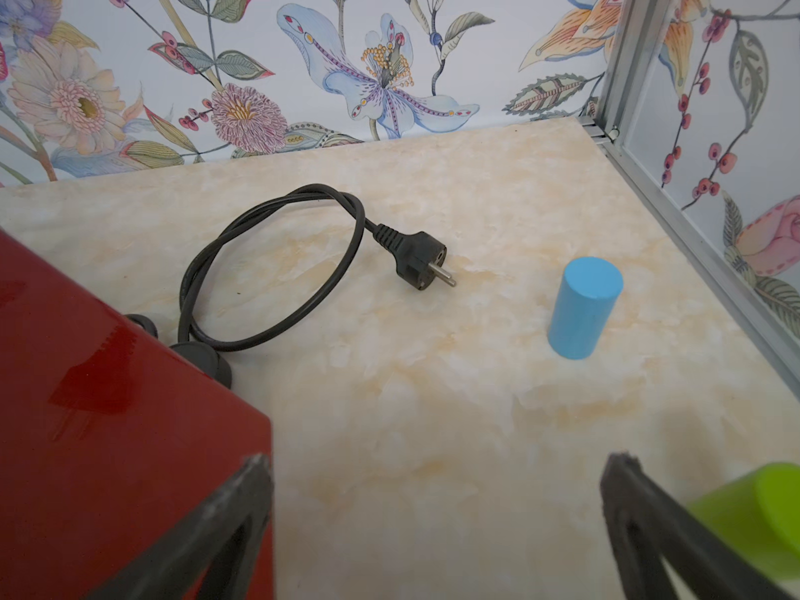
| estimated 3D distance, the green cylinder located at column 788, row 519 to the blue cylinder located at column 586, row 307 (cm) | 10 |
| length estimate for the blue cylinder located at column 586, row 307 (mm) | 61 |
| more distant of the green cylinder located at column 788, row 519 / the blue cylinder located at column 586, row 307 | blue cylinder |
